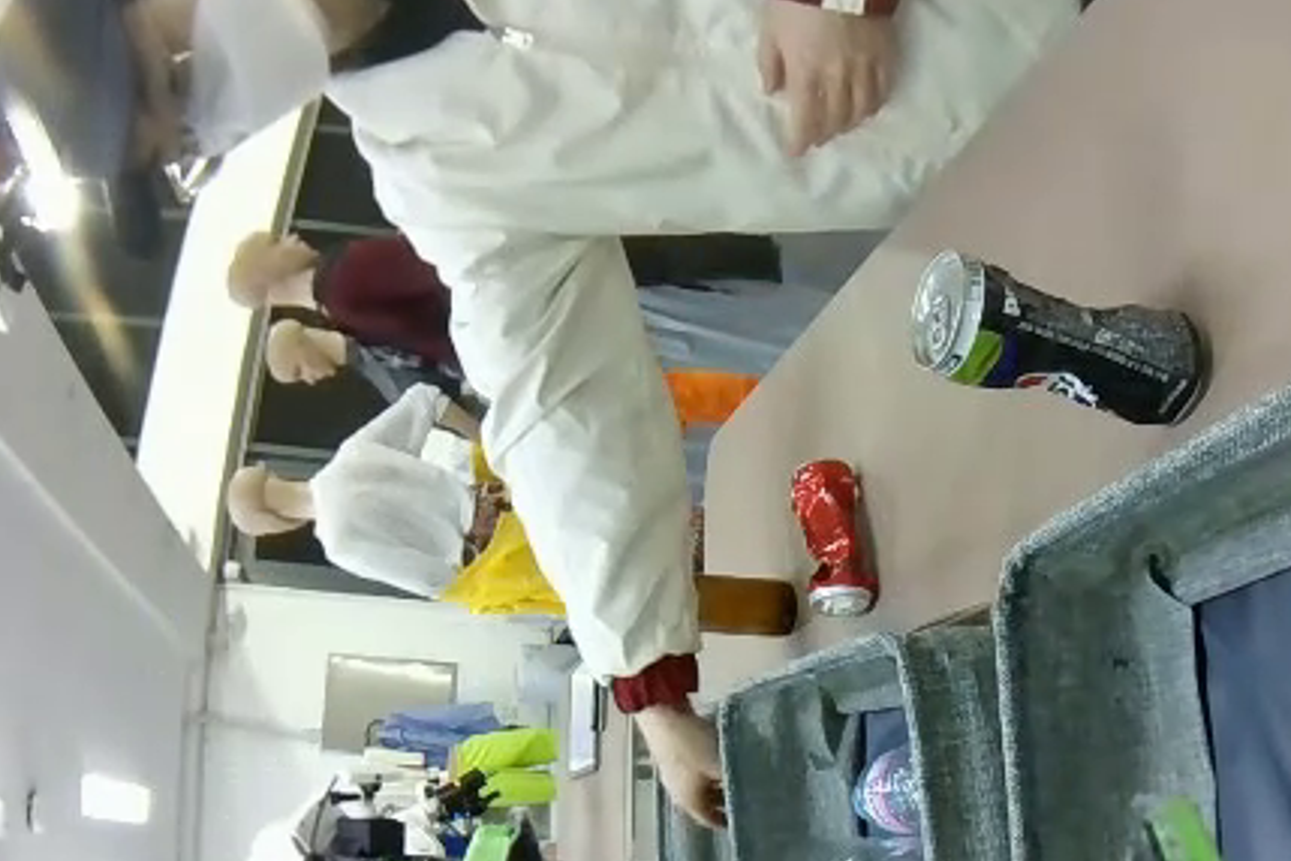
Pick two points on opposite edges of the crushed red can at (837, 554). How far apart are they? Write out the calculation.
Actual span ≈ 12.3 cm
Edges: (821, 463), (848, 614)
Apparent span = sqrt((848 - 821)^2 + (614 - 463)^2) = 153 px
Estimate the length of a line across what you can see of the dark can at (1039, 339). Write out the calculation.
Actual span ≈ 14.0 cm
Edges: (912, 306), (1204, 382)
Apparent span = sqrt((1204 - 912)^2 + (382 - 306)^2) = 302 px
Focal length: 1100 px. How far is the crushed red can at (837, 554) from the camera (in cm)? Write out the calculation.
Distance = focal length * actual span / apparent span = 1100 * 12.3 / 153 = 88.4 cm
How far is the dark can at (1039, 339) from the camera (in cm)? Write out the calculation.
Distance = focal length * actual span / apparent span = 1100 * 14.0 / 302 = 51.0 cm
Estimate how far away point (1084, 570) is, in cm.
48.0
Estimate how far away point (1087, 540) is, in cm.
44.8
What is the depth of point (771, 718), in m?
0.807
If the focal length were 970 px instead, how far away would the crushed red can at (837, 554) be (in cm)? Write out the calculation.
Distance = focal length * actual span / apparent span = 970 * 12.3 / 153 = 78.0 cm
